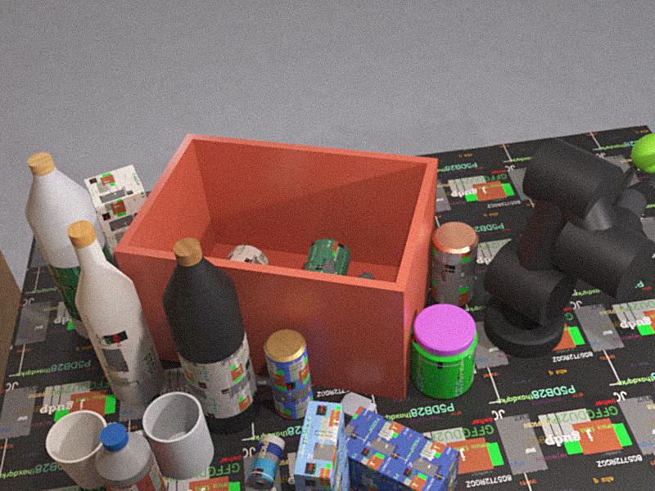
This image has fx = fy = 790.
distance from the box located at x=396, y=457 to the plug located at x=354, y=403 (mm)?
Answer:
149 mm
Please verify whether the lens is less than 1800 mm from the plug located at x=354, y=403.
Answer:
Yes
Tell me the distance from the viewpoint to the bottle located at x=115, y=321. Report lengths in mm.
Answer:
1003 mm
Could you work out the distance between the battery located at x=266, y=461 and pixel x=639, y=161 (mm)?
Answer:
716 mm
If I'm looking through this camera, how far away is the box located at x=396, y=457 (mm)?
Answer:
946 mm
